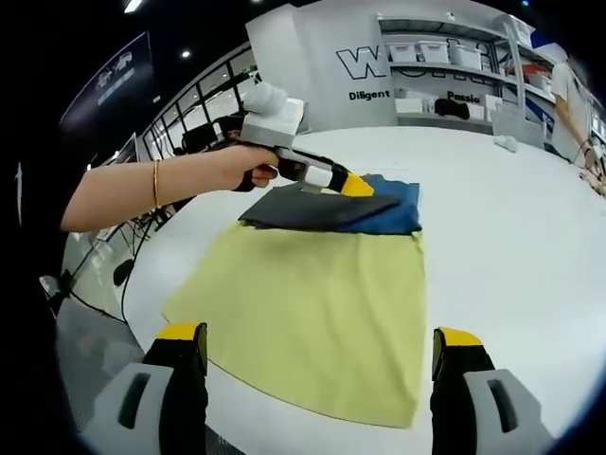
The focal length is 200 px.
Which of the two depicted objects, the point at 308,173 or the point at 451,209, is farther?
the point at 451,209

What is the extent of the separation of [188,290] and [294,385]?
235mm

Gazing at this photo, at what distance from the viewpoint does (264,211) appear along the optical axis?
398mm

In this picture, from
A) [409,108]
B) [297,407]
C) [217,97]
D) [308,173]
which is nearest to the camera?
[297,407]

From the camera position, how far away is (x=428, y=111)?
4.741 ft

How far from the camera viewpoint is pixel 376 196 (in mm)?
340

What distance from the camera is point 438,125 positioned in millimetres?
1695

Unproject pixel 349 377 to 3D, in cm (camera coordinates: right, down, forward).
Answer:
(3.1, 12.3, 14.2)

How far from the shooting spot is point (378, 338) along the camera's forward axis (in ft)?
0.541

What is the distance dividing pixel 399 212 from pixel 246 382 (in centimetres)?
30.1

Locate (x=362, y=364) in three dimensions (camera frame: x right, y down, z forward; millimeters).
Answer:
(43, 114, 149)

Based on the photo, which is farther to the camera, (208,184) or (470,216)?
(470,216)

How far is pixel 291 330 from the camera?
0.195 meters

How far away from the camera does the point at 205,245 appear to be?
1.220ft

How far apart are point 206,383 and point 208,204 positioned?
531mm

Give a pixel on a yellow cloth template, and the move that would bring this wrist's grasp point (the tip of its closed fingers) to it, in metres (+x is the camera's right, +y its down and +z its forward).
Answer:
(312, 303), offset (-0.013, 0.019, 0.087)

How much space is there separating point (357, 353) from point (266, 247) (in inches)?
8.44

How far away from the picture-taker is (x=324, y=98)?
2165 millimetres
